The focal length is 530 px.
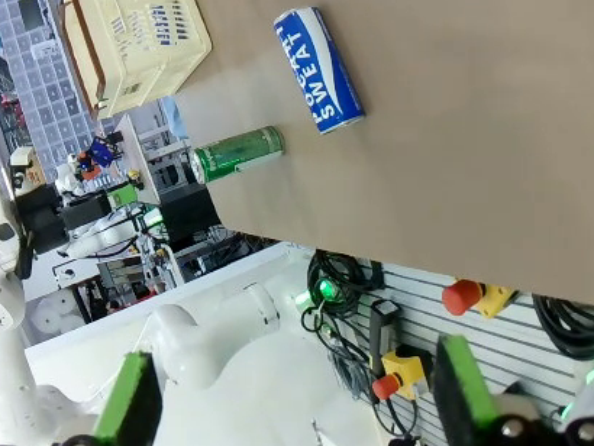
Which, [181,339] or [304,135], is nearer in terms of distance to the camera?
[304,135]

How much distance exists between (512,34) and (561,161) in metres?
0.095

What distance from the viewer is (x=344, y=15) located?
1.597 feet

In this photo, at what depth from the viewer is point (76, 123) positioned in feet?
14.249

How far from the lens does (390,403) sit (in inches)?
38.39

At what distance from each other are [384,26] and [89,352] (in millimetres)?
1536

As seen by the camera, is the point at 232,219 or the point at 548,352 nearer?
the point at 548,352

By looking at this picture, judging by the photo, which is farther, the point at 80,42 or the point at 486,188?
the point at 80,42

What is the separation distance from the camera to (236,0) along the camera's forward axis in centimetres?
67.6

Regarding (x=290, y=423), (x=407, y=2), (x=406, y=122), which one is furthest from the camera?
(x=290, y=423)

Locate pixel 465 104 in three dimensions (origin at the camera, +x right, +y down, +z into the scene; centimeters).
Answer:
(13.6, -9.3, 39.9)

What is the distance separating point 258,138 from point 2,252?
0.392 metres

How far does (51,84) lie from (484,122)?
15.161ft

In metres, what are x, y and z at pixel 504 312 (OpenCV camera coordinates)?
(0.263, 0.114, 0.626)

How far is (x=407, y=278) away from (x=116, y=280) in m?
3.213

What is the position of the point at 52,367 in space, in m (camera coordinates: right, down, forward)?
(-0.808, 0.494, 1.588)

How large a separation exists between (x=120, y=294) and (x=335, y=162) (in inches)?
134.02

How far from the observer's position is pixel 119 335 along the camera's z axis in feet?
5.465

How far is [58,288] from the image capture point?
155.75 inches

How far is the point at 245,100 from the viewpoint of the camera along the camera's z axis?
792 mm

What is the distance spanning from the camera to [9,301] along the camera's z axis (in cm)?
66.7

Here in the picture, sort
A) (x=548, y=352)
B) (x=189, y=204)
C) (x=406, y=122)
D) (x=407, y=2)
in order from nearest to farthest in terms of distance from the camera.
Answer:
(x=407, y=2) < (x=406, y=122) < (x=548, y=352) < (x=189, y=204)

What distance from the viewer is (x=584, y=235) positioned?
0.342 meters
